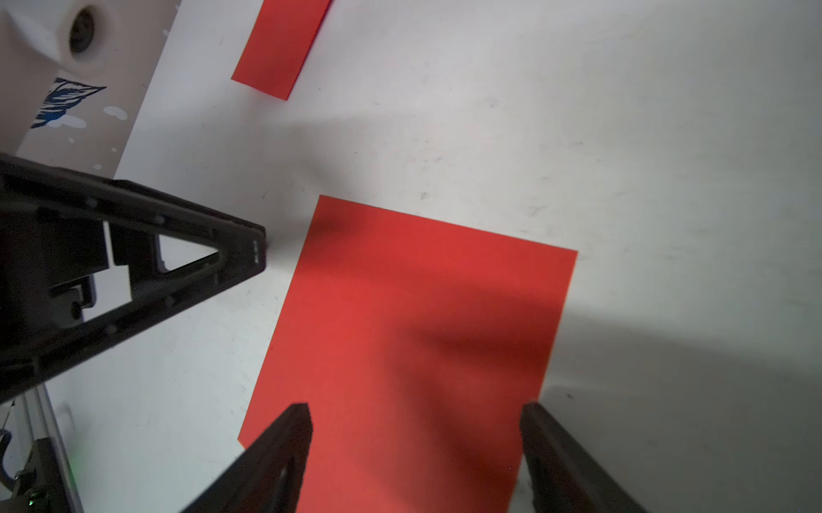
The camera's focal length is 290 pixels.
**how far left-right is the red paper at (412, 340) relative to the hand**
left by 0.1 cm

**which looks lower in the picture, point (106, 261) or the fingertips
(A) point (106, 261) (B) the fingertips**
(B) the fingertips

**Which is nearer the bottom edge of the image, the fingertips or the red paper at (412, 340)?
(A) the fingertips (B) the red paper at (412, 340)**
(A) the fingertips

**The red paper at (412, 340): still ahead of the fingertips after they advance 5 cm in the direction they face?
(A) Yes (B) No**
(B) No

